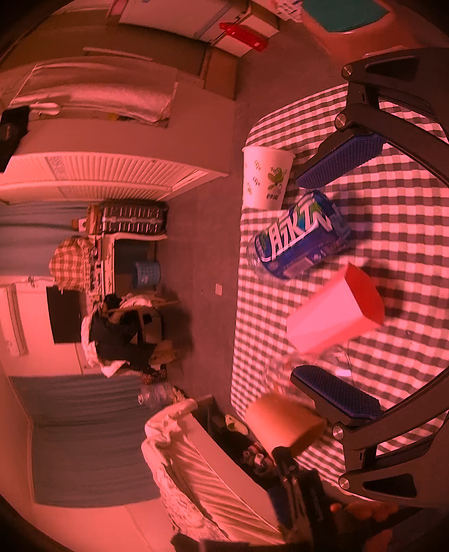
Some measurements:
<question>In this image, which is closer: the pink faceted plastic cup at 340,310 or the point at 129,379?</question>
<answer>That's the pink faceted plastic cup at 340,310.</answer>
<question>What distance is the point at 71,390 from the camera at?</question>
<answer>Somewhere near 2.12 meters.</answer>
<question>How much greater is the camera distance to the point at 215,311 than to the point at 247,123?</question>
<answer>Roughly 0.36 meters.</answer>
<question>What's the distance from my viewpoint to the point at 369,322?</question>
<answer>Around 0.15 meters.</answer>
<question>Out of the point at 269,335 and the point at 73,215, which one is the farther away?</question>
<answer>My answer is the point at 73,215.</answer>
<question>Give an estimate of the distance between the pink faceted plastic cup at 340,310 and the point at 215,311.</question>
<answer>I'd say 1.31 meters.</answer>
